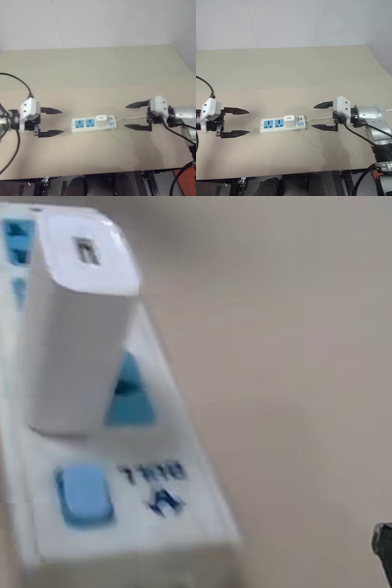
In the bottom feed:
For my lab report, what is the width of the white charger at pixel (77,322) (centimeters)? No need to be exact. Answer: 3 cm.
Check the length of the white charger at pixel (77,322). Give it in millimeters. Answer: 62 mm.
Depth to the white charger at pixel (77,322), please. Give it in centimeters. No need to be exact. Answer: 16 cm.
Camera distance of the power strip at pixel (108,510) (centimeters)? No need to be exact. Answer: 17 cm.
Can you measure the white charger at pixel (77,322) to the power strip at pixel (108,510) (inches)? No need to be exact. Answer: 2 in.
